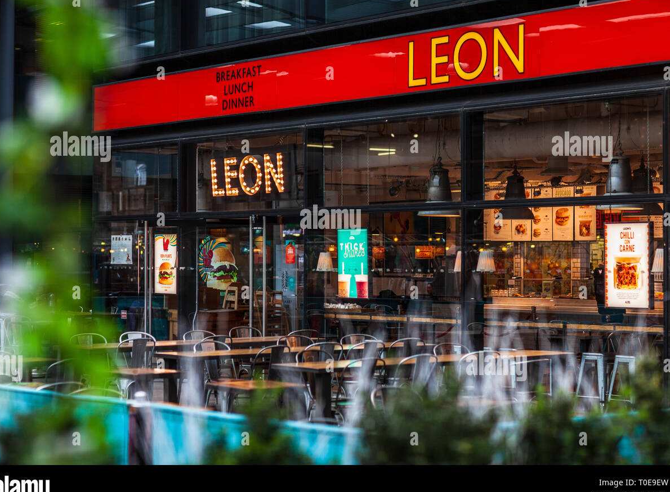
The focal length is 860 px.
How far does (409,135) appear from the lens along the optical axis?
11201 millimetres

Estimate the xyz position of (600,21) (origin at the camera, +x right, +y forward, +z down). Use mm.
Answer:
(2849, 9227, -2411)

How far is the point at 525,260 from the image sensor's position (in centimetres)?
1503

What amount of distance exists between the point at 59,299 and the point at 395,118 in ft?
33.8

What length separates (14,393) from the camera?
4573 millimetres

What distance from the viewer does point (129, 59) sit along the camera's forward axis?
3.20ft

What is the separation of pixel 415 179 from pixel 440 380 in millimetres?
3777

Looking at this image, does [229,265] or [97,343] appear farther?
[229,265]

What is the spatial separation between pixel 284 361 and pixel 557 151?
185 inches

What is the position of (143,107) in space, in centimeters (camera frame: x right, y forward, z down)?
(-308, 1377, -223)

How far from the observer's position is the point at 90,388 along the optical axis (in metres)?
0.93

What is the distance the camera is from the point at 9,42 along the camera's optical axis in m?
16.6

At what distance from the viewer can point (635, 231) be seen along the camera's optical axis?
368 inches

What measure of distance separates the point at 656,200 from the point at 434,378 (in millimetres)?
3175

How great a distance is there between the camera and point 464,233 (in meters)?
10.4

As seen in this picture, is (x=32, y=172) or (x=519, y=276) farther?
(x=519, y=276)

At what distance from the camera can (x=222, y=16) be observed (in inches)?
501

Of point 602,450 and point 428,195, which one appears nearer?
point 602,450

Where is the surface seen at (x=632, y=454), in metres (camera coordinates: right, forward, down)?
(1.28, 3.68, 0.89)

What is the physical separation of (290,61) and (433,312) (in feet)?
13.1

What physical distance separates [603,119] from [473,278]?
2.40m

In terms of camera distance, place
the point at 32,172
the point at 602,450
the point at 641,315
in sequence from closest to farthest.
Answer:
1. the point at 32,172
2. the point at 602,450
3. the point at 641,315

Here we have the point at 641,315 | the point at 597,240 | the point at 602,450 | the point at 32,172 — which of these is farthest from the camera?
the point at 597,240
